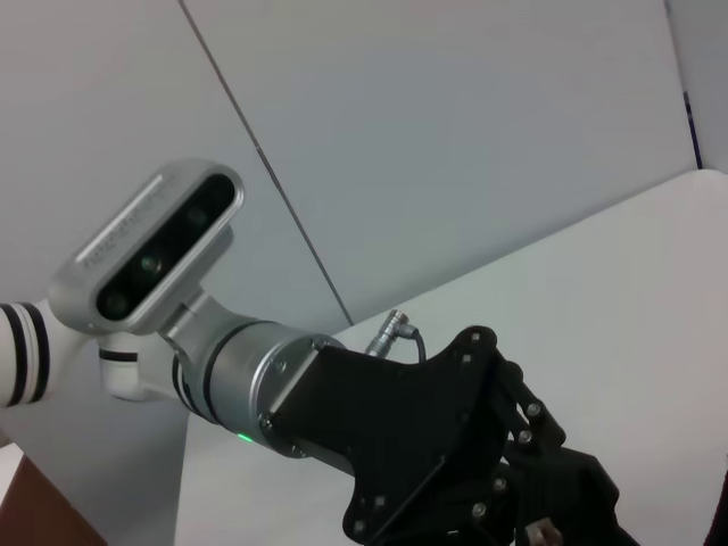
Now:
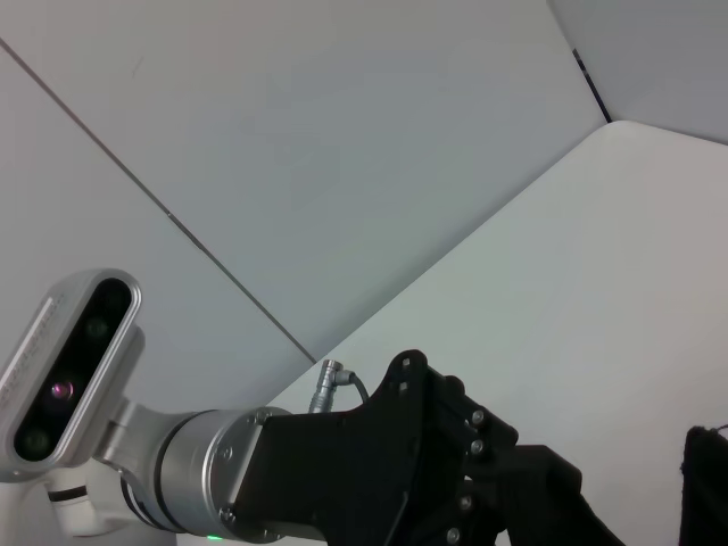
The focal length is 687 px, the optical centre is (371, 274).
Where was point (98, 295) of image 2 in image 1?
[206, 186]
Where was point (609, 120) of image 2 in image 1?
[700, 166]
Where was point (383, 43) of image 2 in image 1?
[503, 35]
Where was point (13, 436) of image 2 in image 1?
[98, 291]
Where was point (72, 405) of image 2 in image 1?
[156, 279]
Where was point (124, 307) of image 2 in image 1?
[225, 205]
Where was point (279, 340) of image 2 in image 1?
[323, 294]
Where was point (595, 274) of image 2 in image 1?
[650, 309]
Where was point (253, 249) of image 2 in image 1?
[324, 200]
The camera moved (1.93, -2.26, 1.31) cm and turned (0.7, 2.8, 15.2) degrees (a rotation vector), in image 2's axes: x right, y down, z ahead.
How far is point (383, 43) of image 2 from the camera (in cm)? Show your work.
In image 1: (503, 35)
Lens distortion: small
Without the rotation = (503, 35) rotated by (-0.7, -2.8, -15.2) degrees = (403, 24)
Shift in x = 403 - 383 = 20 px
Pixels from centre = 403 - 371 = 32 px
Depth = (focal length · move right - pixels from centre · move ahead) / shift = (687 · 1.93 - 32 · 1.31) / 20 = (1325.91 - 41.92) / 20 = 1283.99 / 20 = 64.2 cm
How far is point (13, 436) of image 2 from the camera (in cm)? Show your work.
In image 1: (98, 291)
Lens distortion: small
Without the rotation = (98, 291) rotated by (-0.7, -2.8, -15.2) degrees = (74, 377)
Shift in x = 74 - 13 = 61 px
Pixels from centre = 74 - 371 = -297 px
Depth = (focal length · move right - pixels from centre · move ahead) / shift = (687 · 1.93 - (-297) · 1.31) / 61 = (1325.91 - (-389.07)) / 61 = 1714.98 / 61 = 28.1 cm
